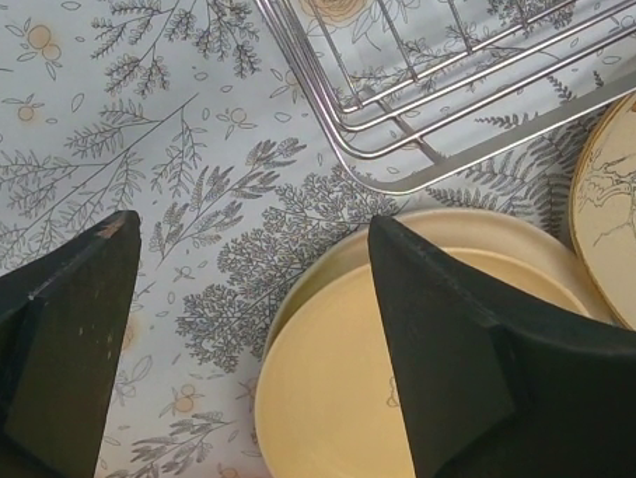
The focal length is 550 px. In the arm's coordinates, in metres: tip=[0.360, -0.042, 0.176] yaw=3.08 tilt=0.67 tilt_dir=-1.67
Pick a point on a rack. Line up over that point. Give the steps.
Rack: pixel (404, 115)
Spot straight below the gripper: (250, 132)
Offset right in the picture ≈ 0.085 m
Offset up in the picture ≈ 0.009 m
Picture right, in the arm's axes = (cos(yaw), sin(yaw)) = (cos(3.08), sin(3.08)) = (-0.998, 0.062)
Picture up, in the arm's axes = (-sin(yaw), cos(yaw)) = (-0.062, -0.998)
Move = offset right × picture right + offset up × picture up = 0.085 × (-0.998, 0.062) + 0.009 × (-0.062, -0.998) = (-0.085, -0.004) m
Target = tip + move = (0.360, -0.042) + (-0.085, -0.004) = (0.275, -0.046) m
Length of the move = √((-0.085)² + (-0.004)²) = 0.085 m
Lined up already (within 0.02 m)? 0.085 ≥ 0.02, so no
